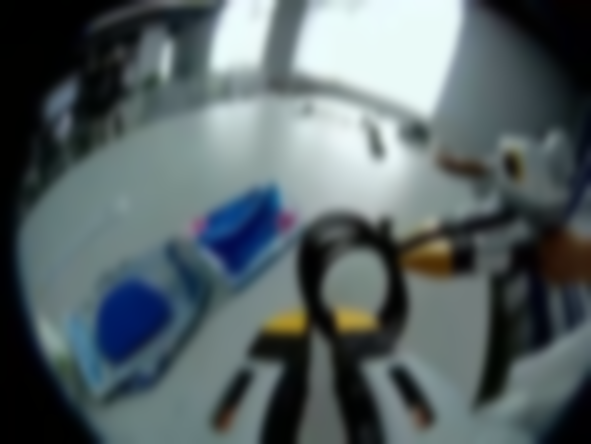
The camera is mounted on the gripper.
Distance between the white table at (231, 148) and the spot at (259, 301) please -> around 0.359 meters
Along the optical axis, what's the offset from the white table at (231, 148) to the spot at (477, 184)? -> around 0.378 meters
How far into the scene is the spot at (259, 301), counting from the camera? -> around 0.179 meters
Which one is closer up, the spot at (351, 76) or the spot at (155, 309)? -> the spot at (155, 309)
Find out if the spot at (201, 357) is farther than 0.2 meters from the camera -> no
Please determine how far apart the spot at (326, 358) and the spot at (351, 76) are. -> around 2.280 meters
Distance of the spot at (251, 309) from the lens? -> around 0.171 meters
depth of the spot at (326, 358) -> around 0.151 meters
